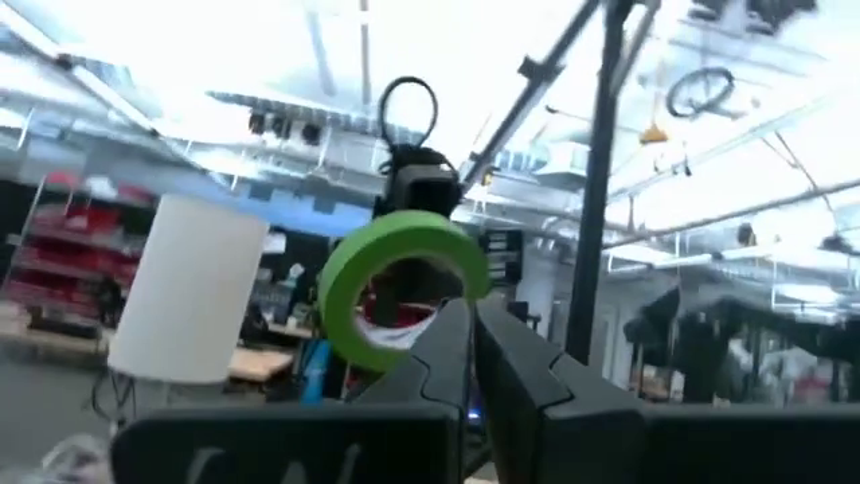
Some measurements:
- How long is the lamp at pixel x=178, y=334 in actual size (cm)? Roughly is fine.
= 24
